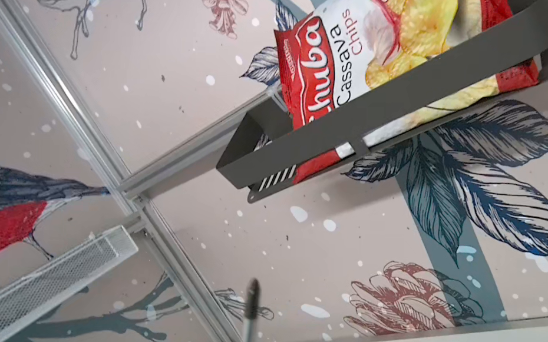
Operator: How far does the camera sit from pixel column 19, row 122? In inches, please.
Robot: 33.1
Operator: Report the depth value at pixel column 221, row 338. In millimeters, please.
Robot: 939
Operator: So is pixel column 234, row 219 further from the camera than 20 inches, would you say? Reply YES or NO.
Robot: YES.
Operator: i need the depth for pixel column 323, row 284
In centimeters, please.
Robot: 73.5
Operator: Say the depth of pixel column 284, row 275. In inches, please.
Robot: 31.0
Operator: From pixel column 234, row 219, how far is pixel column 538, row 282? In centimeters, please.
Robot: 55.1
